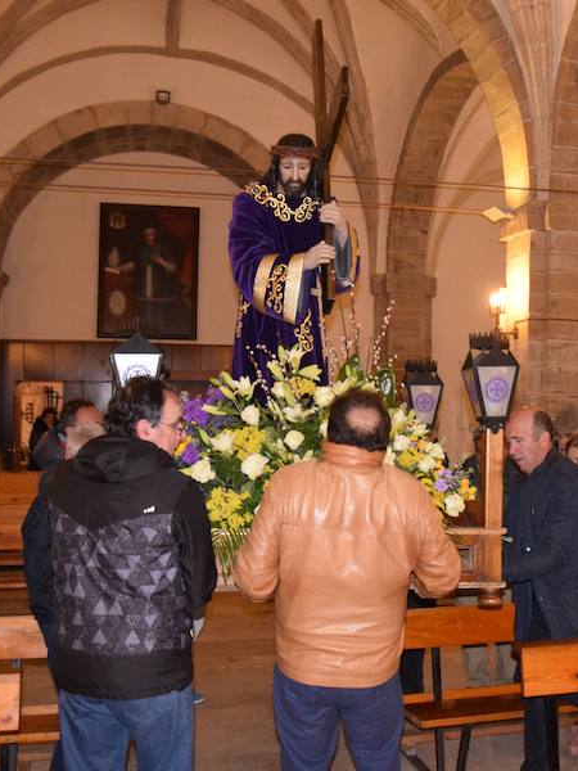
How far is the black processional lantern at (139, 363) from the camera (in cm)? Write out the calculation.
Opposite edges: (137, 333), (119, 387)
True size ~ 23.8 cm
Size in the image = sqrt((137 - 119)**2 + (387 - 333)**2) = 57 px
Focal length ~ 990 px
Depth = focal length * true size / size in the image = 990 * 23.8 / 57 = 413.4 cm
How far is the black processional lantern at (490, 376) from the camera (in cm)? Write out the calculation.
Opposite edges: (502, 336), (480, 425)
True size ~ 36.3 cm
Size in the image = sqrt((502 - 480)**2 + (425 - 336)**2) = 92 px
Depth = focal length * true size / size in the image = 990 * 36.3 / 92 = 390.6 cm
